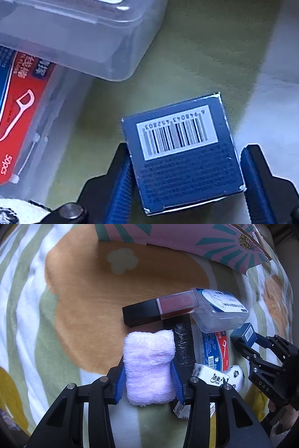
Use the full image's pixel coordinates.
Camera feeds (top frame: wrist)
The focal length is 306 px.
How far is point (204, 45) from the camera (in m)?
0.142
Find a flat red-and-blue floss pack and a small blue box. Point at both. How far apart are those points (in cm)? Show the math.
Flat red-and-blue floss pack: pixel (3, 115), depth ≈ 11.2 cm
Small blue box: pixel (187, 154), depth ≈ 10.4 cm
Difference in the image plane ≈ 7.9 cm
Depth difference = 11.2 - 10.4 = 0.8 cm
Straight-line distance = √(difference in the image plane² + depth difference²) = √(7.9² + 0.8²) = 7.9 cm
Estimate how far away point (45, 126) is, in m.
0.116
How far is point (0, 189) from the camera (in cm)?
10.3
